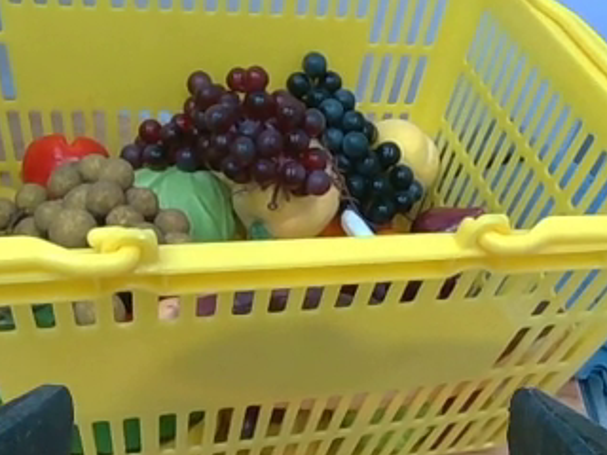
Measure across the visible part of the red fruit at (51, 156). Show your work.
Physical span ≈ 5.4 cm
Edges: (21, 171), (89, 138)
Apparent span = sqrt((89 - 21)^2 + (171 - 138)^2) = 76 px
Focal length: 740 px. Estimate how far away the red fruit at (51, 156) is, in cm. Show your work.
Depth = focal length * physical span / apparent span = 740 * 5.4 / 76 = 52.6 cm
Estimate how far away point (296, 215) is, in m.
0.531
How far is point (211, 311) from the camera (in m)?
0.311
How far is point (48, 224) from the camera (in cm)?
45.2
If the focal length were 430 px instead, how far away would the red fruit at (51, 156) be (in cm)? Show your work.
Depth = focal length * physical span / apparent span = 430 * 5.4 / 76 = 30.6 cm
